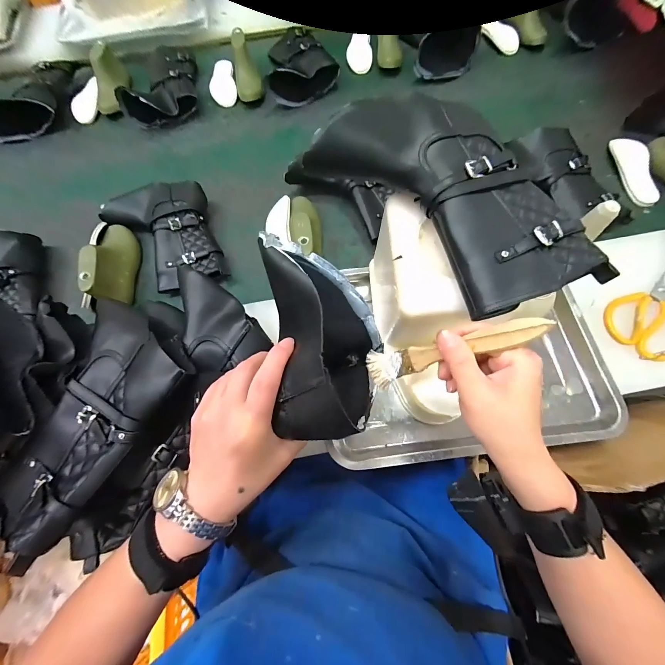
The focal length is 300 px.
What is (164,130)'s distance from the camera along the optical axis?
0.744 m

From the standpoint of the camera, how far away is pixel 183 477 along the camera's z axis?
0.764ft

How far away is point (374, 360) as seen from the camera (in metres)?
0.277

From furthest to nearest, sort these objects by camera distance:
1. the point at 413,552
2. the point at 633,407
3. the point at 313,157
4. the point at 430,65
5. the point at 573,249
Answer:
the point at 430,65
the point at 633,407
the point at 413,552
the point at 313,157
the point at 573,249

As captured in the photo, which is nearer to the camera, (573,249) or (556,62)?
(573,249)

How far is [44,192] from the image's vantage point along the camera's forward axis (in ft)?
2.399

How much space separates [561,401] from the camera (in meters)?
0.414

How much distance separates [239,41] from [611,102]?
871mm

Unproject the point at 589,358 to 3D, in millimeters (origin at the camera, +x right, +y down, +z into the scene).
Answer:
(356, 37, 422)

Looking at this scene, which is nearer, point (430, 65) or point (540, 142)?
point (540, 142)

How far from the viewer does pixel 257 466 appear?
0.759ft

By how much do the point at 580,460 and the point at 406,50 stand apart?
99.8 cm

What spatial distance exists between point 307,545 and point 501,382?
312 mm

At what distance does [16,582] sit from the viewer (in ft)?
2.132

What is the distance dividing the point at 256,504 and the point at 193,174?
69.2 cm

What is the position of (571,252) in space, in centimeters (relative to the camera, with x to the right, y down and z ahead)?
(20.6, -6.9, 26.2)

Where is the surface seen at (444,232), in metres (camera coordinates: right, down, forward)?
(0.105, -0.094, 0.286)

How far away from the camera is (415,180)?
11.63 inches

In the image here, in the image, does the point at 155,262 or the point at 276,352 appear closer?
the point at 276,352

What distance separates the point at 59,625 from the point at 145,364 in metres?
0.211

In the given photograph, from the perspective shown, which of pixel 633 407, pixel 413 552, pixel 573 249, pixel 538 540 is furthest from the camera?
pixel 633 407

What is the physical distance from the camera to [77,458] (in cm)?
31.1

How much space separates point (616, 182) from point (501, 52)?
1.559 ft
